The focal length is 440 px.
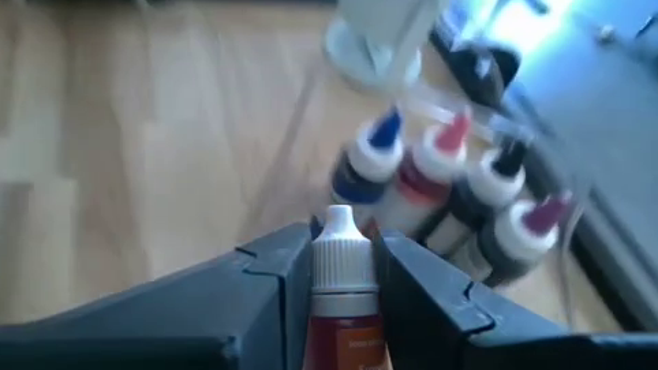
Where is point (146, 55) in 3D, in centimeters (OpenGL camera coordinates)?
(-15.8, 11.2, -37.0)

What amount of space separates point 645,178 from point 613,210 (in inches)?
13.17

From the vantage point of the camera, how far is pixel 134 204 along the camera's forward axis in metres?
0.287

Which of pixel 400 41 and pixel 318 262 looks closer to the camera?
pixel 318 262

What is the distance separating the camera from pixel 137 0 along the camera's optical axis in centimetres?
40.9

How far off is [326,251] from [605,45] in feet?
10.201

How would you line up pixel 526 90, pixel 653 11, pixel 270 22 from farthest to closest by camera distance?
pixel 653 11 → pixel 526 90 → pixel 270 22

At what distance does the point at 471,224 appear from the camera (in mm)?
268

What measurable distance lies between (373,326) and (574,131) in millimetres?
2232

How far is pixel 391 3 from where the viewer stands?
1.192 ft

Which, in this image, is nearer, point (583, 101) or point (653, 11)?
point (583, 101)

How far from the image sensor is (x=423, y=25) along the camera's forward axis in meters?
0.371

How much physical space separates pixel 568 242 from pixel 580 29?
9.195 ft

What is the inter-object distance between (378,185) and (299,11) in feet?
0.984

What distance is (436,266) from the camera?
0.272 ft

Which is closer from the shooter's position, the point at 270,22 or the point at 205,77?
the point at 205,77

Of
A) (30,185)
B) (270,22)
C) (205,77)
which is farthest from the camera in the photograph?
(270,22)

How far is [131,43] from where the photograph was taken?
0.374 m

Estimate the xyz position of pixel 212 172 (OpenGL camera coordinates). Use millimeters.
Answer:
(-85, 9, -319)

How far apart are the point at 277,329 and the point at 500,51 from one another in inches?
18.76

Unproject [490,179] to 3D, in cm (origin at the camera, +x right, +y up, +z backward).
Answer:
(9.0, 0.3, -25.3)

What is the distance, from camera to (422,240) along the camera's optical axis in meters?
0.309

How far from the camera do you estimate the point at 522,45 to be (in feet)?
7.745
